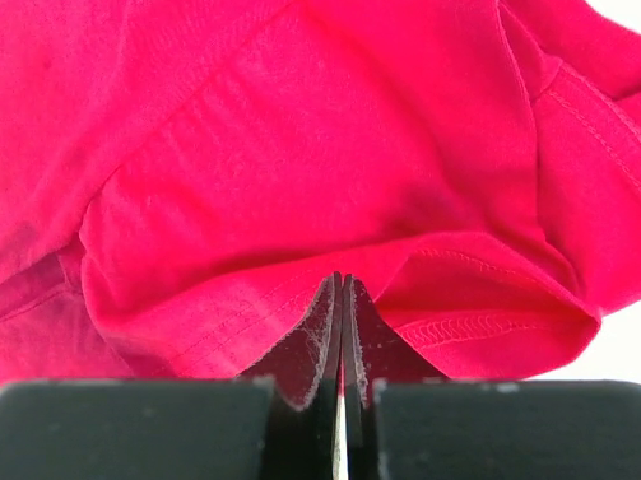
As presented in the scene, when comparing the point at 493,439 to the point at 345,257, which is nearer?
the point at 493,439

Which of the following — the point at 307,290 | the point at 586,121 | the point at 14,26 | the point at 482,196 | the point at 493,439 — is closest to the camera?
the point at 493,439

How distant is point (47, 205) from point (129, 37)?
0.293 feet

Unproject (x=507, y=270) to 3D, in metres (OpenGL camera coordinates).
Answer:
(0.059, -0.010, -0.153)

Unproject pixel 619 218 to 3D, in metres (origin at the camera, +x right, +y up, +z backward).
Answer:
(0.086, 0.006, -0.137)

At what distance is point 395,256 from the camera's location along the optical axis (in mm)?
163

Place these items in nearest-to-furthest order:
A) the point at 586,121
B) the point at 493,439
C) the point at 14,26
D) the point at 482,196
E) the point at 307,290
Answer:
the point at 493,439 < the point at 586,121 < the point at 482,196 < the point at 307,290 < the point at 14,26

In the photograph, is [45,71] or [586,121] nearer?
[586,121]

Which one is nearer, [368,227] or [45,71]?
[368,227]

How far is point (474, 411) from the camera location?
32 millimetres

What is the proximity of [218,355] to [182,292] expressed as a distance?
0.093 ft

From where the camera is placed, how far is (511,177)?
0.147 metres

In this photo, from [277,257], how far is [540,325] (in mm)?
94

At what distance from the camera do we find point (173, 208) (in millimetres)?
193

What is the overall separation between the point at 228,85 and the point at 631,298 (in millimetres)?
147

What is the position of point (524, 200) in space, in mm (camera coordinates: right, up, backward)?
(63, 12, -149)

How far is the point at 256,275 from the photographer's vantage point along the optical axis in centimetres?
18.1

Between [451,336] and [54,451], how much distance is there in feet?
0.470

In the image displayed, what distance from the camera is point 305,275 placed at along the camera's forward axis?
174mm

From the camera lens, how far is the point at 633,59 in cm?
13.3

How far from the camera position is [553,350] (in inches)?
6.10

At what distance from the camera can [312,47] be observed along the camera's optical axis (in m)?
0.155

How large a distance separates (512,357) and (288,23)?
0.129m
